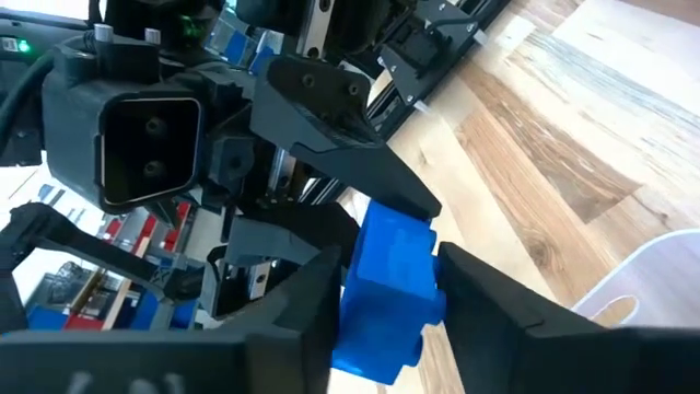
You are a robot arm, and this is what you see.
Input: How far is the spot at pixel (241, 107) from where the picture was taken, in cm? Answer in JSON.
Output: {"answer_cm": 15.8}
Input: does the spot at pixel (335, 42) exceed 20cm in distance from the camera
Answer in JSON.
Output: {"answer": false}
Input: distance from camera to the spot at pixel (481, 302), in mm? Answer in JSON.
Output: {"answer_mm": 73}
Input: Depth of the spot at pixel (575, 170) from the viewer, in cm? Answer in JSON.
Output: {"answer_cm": 26.4}
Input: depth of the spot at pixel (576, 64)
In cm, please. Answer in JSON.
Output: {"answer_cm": 30.2}
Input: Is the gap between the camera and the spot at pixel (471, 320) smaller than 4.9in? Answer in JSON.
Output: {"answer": true}
